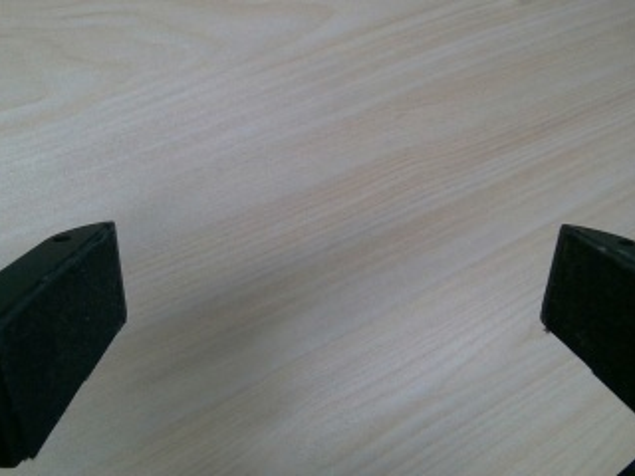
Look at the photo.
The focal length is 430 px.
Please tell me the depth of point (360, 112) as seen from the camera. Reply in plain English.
Approximately 191mm.
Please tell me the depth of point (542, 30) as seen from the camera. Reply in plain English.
Approximately 239mm.
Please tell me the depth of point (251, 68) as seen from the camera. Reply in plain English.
Approximately 180mm.
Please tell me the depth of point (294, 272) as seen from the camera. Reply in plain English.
Approximately 166mm.
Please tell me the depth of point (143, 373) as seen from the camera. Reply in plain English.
Approximately 142mm.
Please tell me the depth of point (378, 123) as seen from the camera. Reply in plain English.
Approximately 193mm.
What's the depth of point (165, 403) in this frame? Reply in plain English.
Looks like 142mm.
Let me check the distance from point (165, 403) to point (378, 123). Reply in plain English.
I get 141mm.
